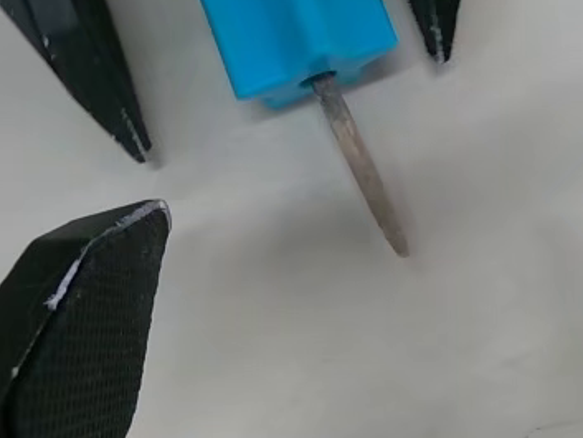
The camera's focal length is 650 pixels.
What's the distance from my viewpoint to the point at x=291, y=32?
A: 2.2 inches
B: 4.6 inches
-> B
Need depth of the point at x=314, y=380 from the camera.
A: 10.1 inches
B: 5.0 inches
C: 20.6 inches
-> B
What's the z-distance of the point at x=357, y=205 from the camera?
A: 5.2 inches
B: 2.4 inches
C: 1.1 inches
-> A
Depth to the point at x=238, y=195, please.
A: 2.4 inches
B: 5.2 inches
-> B
